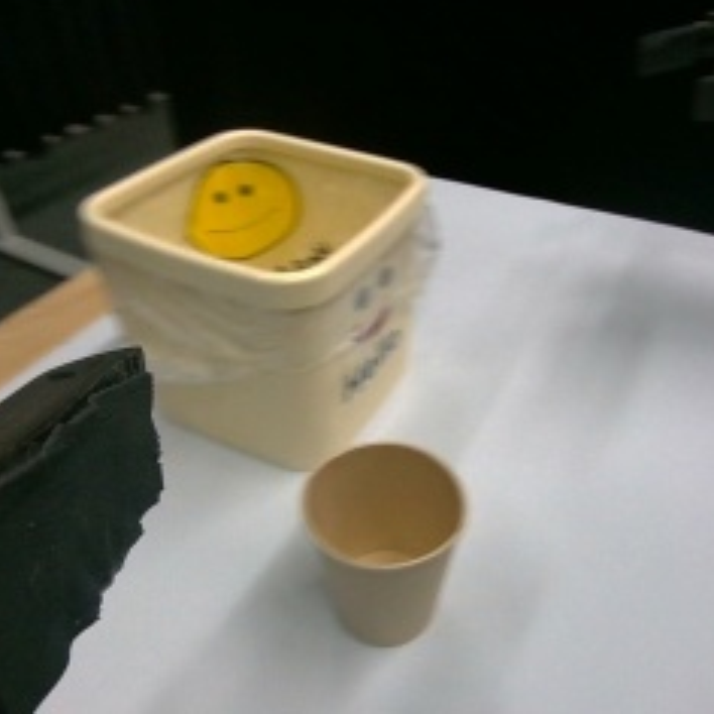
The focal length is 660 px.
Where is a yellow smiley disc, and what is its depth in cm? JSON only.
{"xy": [243, 210], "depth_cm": 46.9}
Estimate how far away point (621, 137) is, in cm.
107.4
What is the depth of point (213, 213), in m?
0.457
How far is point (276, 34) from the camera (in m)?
1.285
